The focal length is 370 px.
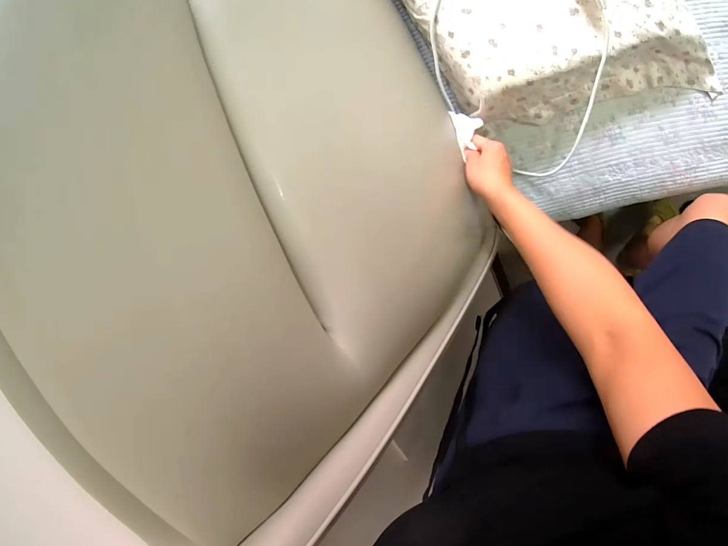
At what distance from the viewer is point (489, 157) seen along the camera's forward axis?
436 mm

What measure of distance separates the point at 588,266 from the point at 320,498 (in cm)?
32.2

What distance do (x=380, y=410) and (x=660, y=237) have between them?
55.1 centimetres

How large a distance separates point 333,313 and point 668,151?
1.789ft

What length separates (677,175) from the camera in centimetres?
40.9

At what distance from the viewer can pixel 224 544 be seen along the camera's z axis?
0.23 m

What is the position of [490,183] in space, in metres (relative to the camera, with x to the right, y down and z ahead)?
(0.150, -0.110, 0.415)

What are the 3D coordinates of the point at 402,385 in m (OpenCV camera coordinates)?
(0.038, 0.113, 0.354)

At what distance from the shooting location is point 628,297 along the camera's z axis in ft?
0.89

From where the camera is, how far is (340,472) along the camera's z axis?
0.932ft

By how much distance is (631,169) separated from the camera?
1.466 ft

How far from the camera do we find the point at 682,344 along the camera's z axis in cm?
31.1

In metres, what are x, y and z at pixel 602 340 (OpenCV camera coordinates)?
(0.207, 0.058, 0.268)

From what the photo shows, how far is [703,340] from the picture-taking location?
11.65 inches

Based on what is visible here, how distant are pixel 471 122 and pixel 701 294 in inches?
15.17

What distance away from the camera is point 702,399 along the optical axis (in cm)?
16.9

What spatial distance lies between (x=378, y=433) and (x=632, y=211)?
0.96 metres

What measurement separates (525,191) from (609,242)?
589 millimetres
